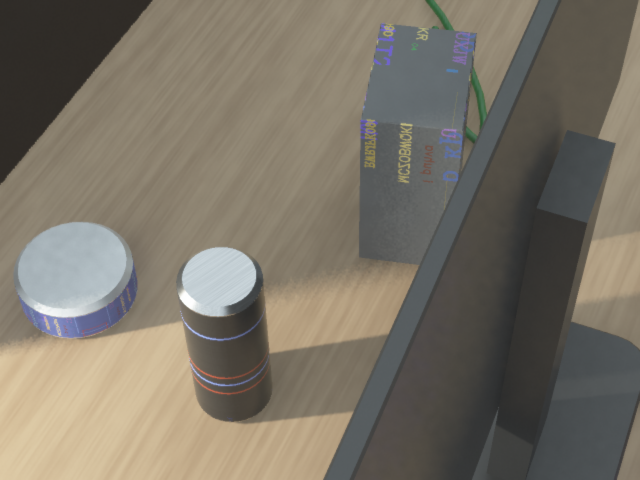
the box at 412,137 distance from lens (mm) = 821
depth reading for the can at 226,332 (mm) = 759
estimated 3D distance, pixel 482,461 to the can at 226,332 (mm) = 194
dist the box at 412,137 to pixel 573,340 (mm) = 188
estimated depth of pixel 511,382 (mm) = 720
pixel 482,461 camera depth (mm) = 816
